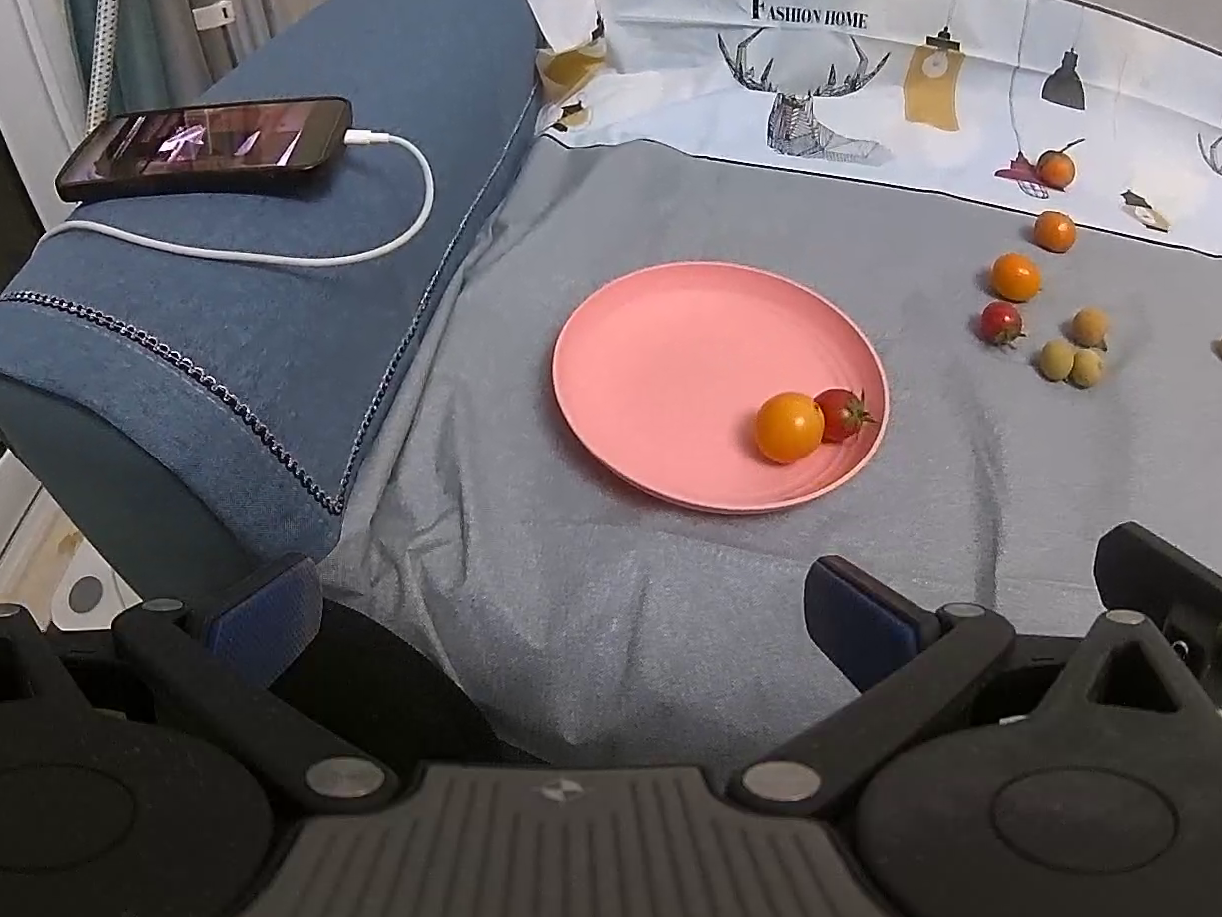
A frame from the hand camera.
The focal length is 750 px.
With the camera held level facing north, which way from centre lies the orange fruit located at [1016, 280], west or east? east
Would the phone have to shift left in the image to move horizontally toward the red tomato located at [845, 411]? no
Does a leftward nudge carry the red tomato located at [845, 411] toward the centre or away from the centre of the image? toward the centre
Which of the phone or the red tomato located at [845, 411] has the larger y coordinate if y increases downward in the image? the red tomato
